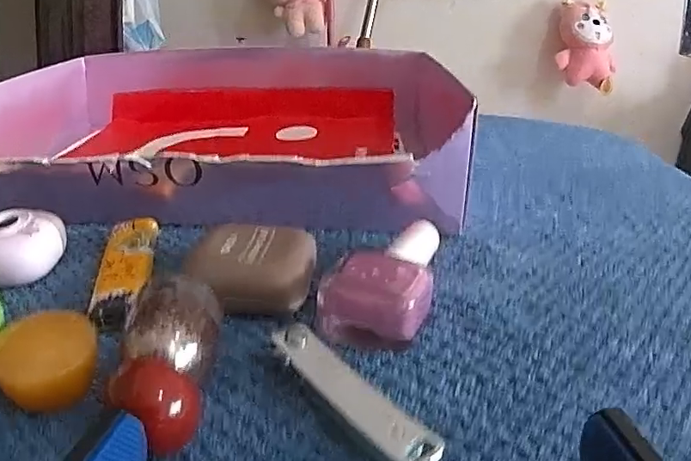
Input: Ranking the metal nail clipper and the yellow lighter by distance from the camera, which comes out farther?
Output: yellow lighter
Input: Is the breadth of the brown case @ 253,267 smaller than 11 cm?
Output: yes
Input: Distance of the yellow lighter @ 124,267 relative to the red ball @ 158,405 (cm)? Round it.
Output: 9
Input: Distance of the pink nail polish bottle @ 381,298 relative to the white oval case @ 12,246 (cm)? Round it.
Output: 15
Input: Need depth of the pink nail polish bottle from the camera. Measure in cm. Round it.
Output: 17
